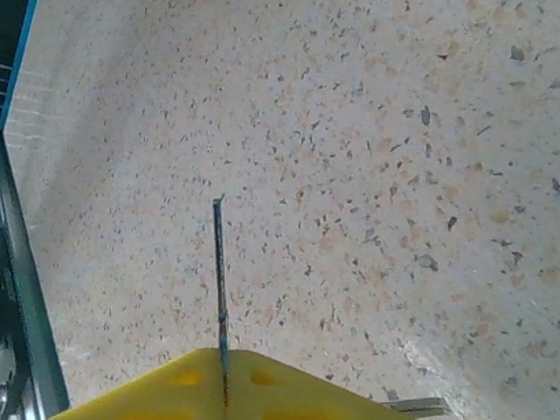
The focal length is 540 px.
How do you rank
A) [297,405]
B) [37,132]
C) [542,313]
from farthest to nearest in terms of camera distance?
[37,132] > [542,313] > [297,405]

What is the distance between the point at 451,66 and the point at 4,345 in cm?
42.8

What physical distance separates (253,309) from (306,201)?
0.149ft

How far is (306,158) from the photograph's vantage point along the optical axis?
18.2 cm

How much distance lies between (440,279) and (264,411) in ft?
0.260

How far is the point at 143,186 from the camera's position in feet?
0.919

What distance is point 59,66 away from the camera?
44.2 cm

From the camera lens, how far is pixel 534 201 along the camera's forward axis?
12.3cm

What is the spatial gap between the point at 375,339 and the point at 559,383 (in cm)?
4.7

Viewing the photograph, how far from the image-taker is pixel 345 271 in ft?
0.536

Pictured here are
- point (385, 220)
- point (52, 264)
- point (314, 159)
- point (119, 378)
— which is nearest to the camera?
point (385, 220)

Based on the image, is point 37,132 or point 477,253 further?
point 37,132

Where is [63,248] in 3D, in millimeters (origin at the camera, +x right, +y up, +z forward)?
(-156, -28, 373)

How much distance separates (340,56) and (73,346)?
260 millimetres

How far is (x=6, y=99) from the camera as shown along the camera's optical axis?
669 mm

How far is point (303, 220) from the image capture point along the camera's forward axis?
0.590 feet

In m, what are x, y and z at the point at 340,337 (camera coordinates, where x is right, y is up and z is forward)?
(0.017, -0.037, 0.162)

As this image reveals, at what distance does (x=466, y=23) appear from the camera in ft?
0.459

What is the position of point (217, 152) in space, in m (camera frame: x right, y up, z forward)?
(-0.027, 0.024, 0.225)

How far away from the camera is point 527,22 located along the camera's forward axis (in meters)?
0.128

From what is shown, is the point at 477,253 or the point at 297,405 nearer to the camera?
the point at 297,405

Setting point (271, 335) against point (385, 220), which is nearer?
point (385, 220)

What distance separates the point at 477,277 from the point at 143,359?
0.178m
